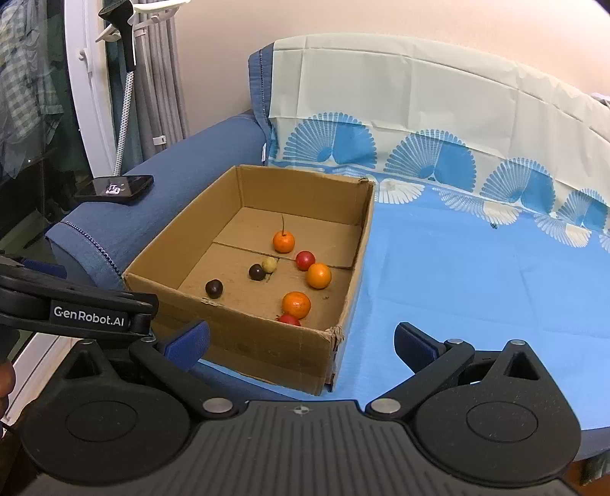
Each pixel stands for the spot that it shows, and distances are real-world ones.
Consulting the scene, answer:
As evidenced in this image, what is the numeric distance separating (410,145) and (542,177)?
1.430 feet

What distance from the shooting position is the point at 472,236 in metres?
0.57

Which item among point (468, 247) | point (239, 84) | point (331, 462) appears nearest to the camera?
point (331, 462)

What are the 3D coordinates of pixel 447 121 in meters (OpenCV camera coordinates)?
(0.395, -0.368, 0.642)

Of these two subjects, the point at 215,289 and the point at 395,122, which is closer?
the point at 215,289

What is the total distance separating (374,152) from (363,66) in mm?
252

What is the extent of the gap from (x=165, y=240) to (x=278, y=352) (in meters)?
0.24

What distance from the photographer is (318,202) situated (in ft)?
1.82

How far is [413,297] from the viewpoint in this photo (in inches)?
17.77

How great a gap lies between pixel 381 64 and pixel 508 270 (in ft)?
1.98

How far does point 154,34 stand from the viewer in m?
0.71

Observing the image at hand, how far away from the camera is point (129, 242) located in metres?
0.38

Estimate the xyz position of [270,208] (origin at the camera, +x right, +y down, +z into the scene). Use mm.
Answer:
(-67, -102, 596)

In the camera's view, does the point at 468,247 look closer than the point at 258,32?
Yes

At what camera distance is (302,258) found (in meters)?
0.46

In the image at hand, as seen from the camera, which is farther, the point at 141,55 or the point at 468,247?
the point at 141,55

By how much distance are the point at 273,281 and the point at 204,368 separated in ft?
0.57

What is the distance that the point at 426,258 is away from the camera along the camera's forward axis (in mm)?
522

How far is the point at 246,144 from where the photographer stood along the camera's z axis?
2.316ft

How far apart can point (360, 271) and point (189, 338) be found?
0.24 meters

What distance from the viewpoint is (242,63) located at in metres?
0.86

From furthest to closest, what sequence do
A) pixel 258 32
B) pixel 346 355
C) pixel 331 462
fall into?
1. pixel 258 32
2. pixel 346 355
3. pixel 331 462

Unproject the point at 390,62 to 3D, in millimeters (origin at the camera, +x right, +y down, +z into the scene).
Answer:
(237, -521, 614)
